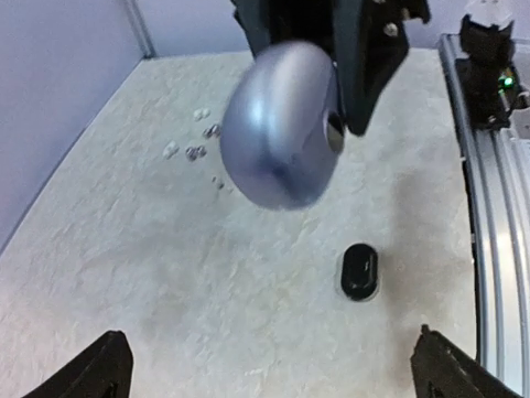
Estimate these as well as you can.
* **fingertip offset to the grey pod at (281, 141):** right 0 in, up 2 in and forward 1 in
